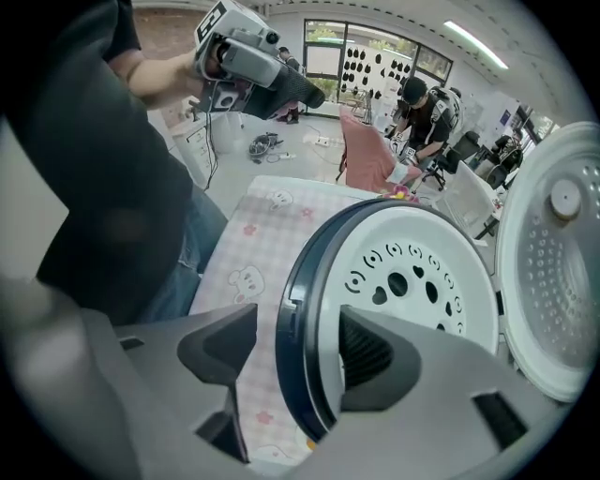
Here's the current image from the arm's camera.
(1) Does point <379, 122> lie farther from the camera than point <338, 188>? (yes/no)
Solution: yes
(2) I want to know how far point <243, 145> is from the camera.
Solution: approximately 219.1 centimetres
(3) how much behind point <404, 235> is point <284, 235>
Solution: approximately 23.6 centimetres
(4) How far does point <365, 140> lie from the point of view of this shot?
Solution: approximately 80.4 centimetres
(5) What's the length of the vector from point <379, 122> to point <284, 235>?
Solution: approximately 380.1 centimetres
